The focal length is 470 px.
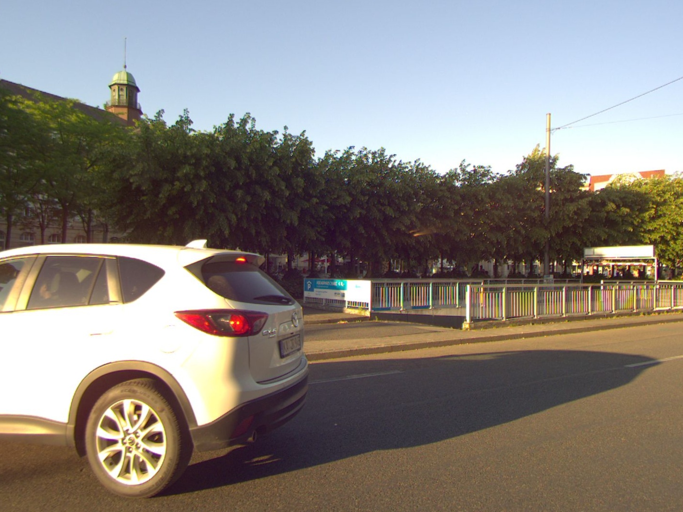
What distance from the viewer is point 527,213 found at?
96.3 ft

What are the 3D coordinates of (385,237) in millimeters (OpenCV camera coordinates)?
(2242, -887, 24765)

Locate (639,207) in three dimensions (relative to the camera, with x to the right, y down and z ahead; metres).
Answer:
(19.54, -3.05, 32.62)

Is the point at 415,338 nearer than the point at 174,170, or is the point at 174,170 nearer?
the point at 415,338

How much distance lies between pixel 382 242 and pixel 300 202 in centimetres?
620

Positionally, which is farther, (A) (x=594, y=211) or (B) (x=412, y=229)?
(A) (x=594, y=211)

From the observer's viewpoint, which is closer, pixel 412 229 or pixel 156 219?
pixel 156 219

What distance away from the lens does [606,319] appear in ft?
47.9

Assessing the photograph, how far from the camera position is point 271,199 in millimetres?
19821

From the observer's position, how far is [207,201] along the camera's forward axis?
17587 mm

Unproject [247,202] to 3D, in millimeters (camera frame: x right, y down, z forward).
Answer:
(-3892, -2112, 19399)

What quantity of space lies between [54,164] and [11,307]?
27564 mm

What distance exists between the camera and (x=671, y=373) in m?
7.20

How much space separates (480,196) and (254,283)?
2684 centimetres

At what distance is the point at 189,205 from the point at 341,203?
849 centimetres

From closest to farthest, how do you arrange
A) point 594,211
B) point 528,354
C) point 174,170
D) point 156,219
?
point 528,354, point 174,170, point 156,219, point 594,211

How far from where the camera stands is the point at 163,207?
1753 cm

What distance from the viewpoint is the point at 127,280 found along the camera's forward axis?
3.21 meters

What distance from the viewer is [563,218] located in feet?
95.8

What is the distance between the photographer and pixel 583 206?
3023cm

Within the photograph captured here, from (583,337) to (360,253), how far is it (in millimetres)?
17231

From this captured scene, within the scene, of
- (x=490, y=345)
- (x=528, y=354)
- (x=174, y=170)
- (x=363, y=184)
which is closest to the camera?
(x=528, y=354)

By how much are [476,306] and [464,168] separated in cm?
1874
